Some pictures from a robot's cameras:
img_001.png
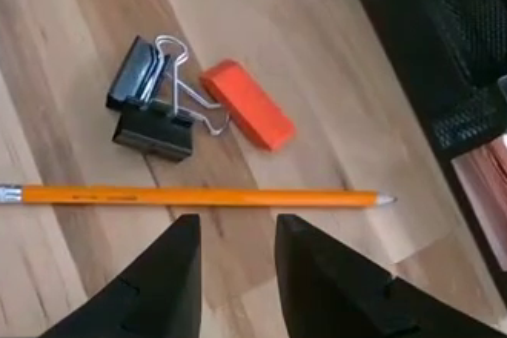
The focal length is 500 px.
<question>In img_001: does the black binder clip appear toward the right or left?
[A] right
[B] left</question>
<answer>B</answer>
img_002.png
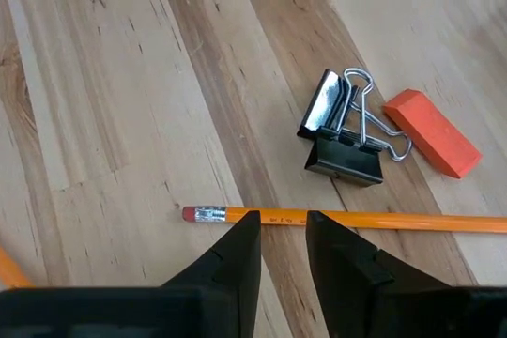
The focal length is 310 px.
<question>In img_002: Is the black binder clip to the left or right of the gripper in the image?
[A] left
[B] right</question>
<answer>B</answer>
